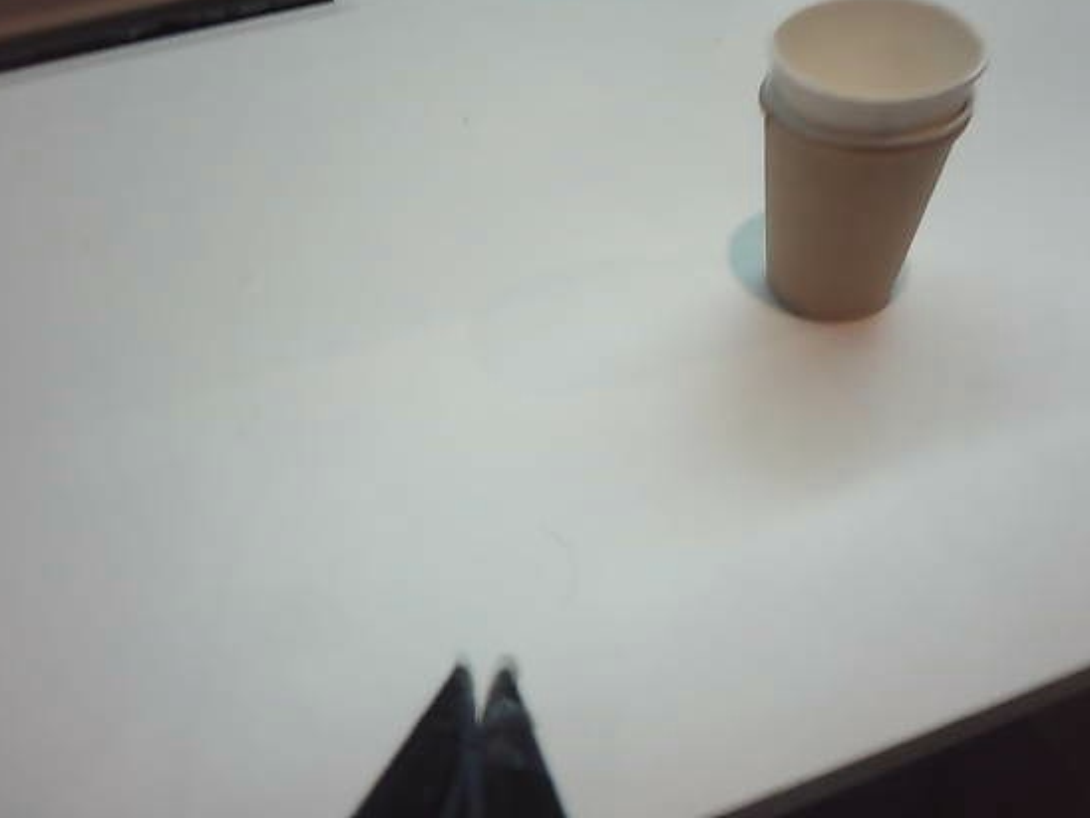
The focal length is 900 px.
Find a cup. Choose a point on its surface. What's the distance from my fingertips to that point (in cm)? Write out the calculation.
Where the fingertips would meet: at (479, 705), depth ≈ 9.5 cm
Cup: at (844, 50), depth ≈ 35.0 cm
Ahead = object depth - fingertip depth = 35.0 - 9.5 = 25.5 cm
Right of the fingertips ≈ 11.6 cm
Down from the fingertips ≈ -15.1 cm
Distance = √(ahead² + right² + down²) = √(25.5² + 11.6² + (-15.1)²) = 31.8 cm
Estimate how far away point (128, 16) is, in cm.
63.5
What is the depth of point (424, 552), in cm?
31.7
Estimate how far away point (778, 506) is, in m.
0.319
